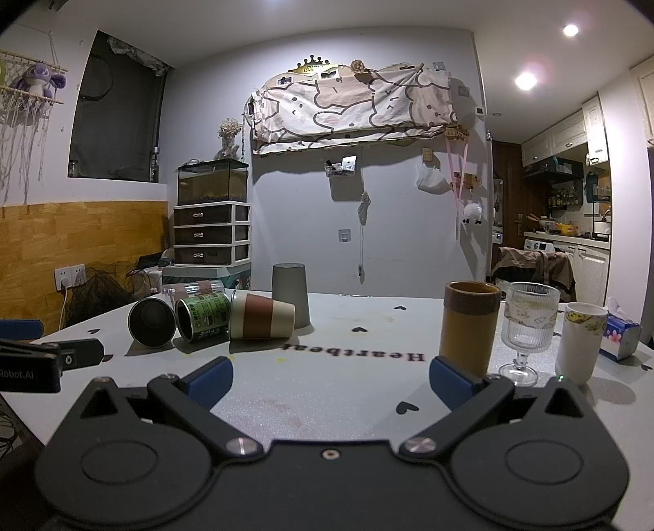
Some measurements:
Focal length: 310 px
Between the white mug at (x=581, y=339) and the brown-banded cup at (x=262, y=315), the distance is 0.457 meters.
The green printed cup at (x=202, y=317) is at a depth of 0.458 meters.
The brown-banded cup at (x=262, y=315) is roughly 0.072 meters across.
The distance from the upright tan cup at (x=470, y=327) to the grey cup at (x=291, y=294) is 0.330 meters.
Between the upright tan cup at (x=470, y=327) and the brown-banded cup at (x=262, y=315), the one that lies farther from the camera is the brown-banded cup.
